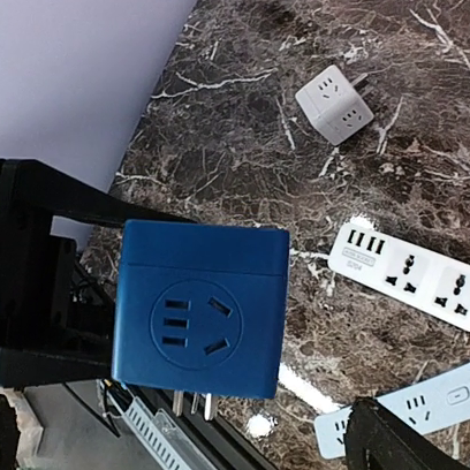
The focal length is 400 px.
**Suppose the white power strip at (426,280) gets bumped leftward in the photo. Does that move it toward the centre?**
Yes

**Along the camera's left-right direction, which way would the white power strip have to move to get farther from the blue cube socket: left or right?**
Right

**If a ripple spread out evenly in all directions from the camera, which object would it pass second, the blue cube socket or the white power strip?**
The white power strip

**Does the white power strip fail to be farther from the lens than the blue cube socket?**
No

